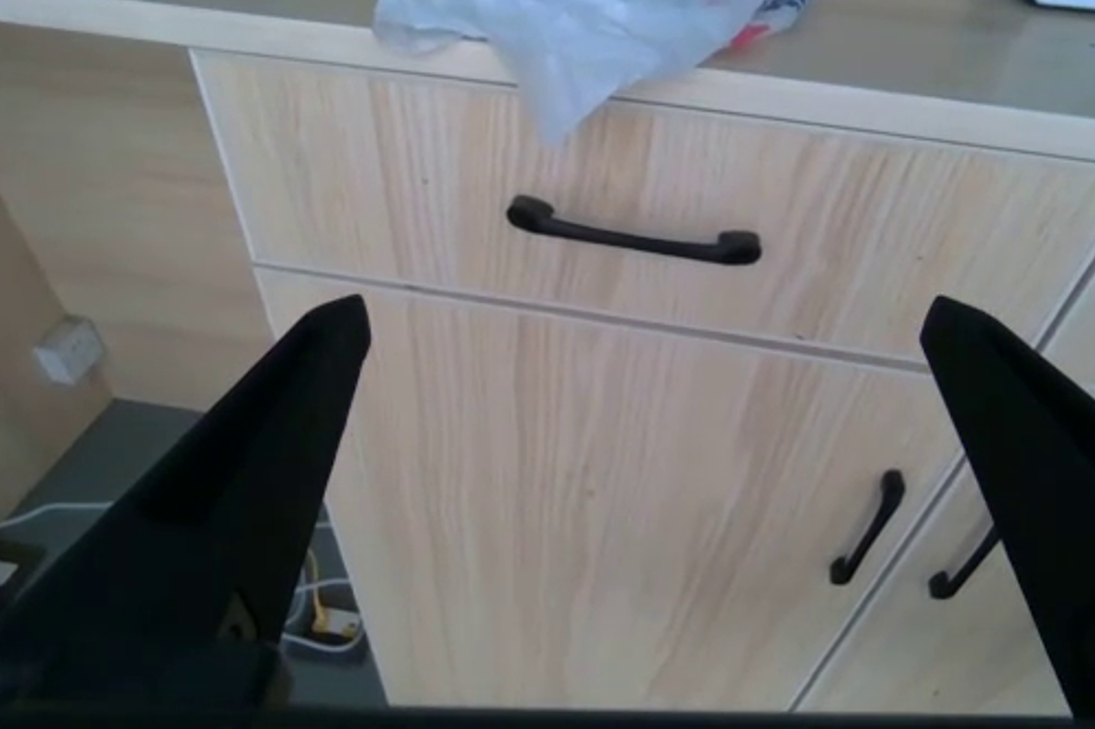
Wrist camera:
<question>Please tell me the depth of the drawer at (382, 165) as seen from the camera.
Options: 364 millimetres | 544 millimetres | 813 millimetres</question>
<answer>364 millimetres</answer>
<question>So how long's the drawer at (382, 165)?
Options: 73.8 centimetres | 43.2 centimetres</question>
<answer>43.2 centimetres</answer>
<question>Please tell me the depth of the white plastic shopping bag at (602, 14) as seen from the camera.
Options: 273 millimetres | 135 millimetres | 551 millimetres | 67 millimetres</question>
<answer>273 millimetres</answer>
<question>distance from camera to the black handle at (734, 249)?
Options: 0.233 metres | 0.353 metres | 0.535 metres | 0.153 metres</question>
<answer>0.353 metres</answer>
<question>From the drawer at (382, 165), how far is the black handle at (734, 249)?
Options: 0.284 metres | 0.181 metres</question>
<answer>0.181 metres</answer>
